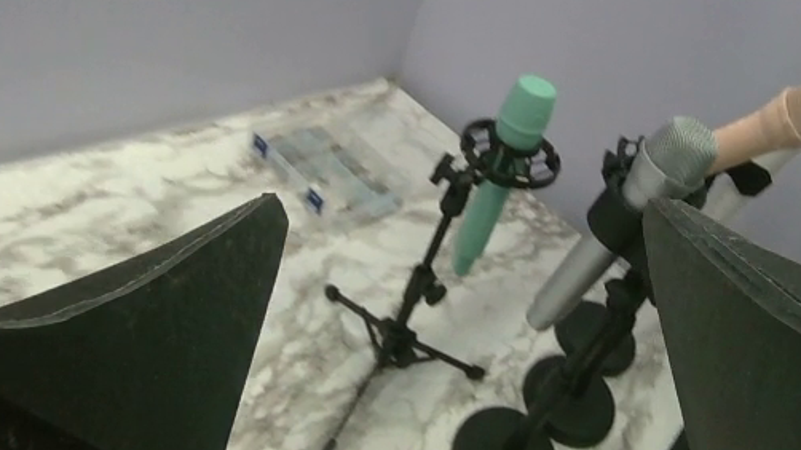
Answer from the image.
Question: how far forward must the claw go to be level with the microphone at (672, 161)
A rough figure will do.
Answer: About 18 centimetres.

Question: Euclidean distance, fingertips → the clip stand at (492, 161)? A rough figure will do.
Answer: approx 40 centimetres

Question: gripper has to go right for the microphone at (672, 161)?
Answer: yes

